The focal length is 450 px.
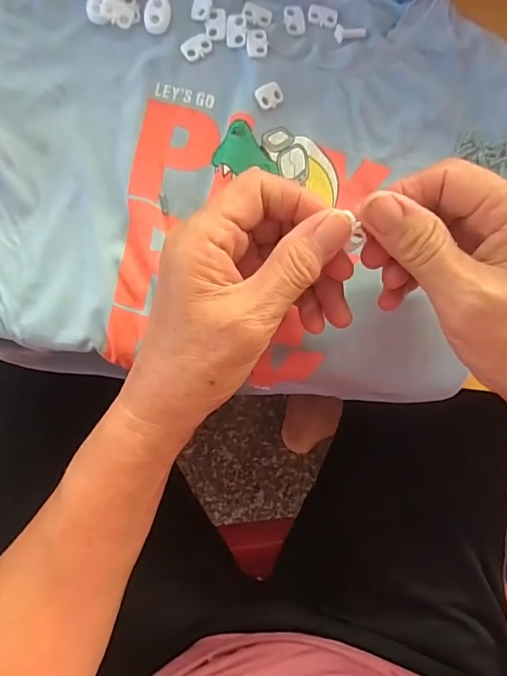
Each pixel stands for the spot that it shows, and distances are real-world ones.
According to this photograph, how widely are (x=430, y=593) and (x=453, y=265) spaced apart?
0.937 ft

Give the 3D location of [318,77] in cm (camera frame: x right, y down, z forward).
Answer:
(4.0, -16.0, 27.8)

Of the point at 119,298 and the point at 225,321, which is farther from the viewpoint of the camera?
the point at 119,298

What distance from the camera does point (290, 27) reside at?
281mm

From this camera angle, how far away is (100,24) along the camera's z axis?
0.27 m

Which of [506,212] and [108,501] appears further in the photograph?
[108,501]

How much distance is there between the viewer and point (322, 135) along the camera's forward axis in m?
0.28

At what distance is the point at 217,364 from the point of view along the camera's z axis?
0.638ft

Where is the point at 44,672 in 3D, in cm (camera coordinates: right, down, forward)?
(-10.2, 16.3, 21.9)

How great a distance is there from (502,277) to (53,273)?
0.23 metres

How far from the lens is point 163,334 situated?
20.1 cm

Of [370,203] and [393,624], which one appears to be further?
[393,624]

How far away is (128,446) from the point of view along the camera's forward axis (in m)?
0.21

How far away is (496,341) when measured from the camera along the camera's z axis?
0.18 metres

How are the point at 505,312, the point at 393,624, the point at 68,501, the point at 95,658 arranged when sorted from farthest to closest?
the point at 393,624 > the point at 95,658 > the point at 68,501 > the point at 505,312

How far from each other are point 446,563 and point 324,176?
304 millimetres

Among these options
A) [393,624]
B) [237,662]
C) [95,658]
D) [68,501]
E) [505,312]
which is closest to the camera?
[505,312]

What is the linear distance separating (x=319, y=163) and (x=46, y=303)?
17.8 centimetres

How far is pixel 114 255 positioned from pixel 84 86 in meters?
0.10

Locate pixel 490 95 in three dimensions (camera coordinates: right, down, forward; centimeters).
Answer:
(14.8, -15.2, 28.2)

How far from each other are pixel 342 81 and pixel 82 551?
0.30 metres

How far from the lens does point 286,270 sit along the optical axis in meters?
0.19

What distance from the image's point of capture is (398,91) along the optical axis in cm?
27.8
